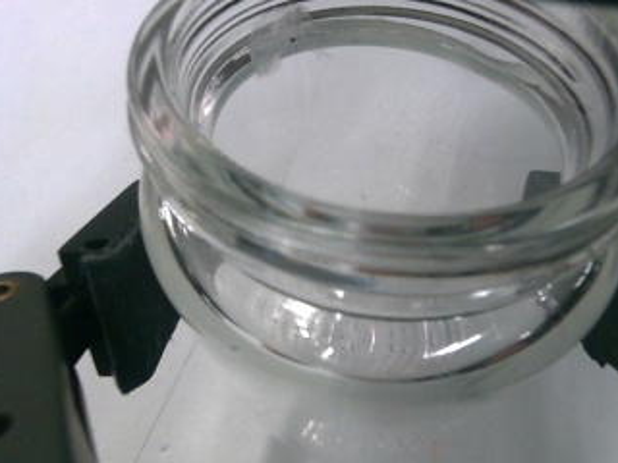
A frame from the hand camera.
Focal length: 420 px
The z-distance from the camera to point (141,265) is 8.3 centimeters.
Between point (246,396) and point (60,201), the more distant from the lens is point (60,201).
Of point (33,60) and point (141,396), the lower depth value goes to point (141,396).
In this image, the depth of point (172,342) is roughly 19.4 centimeters.
The camera is separated from point (350,386) by 7.2 centimeters.
The Euclidean distance from point (172,342) to point (350,386) measures 14.2 centimeters.
